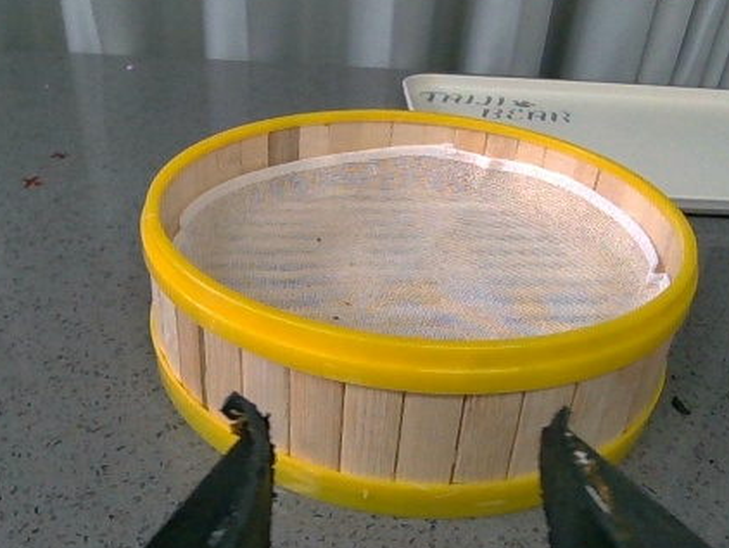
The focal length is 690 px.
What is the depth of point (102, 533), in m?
0.21
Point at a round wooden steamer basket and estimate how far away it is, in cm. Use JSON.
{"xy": [391, 426], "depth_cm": 20.3}
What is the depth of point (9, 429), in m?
0.25
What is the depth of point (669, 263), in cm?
26.6
